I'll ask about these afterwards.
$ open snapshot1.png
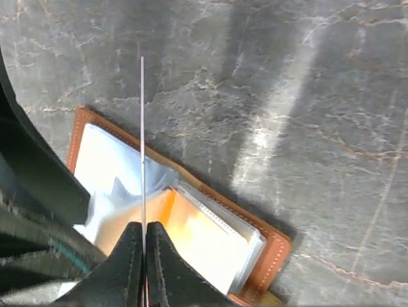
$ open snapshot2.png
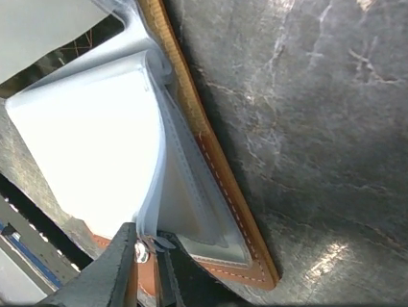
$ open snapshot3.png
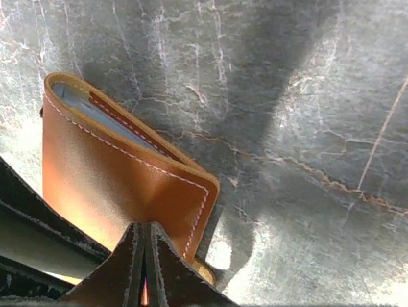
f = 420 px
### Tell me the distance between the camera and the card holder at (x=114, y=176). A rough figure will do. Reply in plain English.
Approximately 144 mm.

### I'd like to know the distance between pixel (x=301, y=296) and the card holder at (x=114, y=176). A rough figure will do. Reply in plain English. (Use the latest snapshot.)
It comes to 74 mm.

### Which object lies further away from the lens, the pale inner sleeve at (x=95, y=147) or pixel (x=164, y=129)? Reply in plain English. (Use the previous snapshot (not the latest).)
The pale inner sleeve at (x=95, y=147) is deeper.

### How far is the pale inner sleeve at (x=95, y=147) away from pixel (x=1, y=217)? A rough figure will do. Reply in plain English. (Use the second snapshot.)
About 227 mm.

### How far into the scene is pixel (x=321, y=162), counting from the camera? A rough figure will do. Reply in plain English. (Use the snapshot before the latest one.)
Roughly 99 mm from the viewpoint.

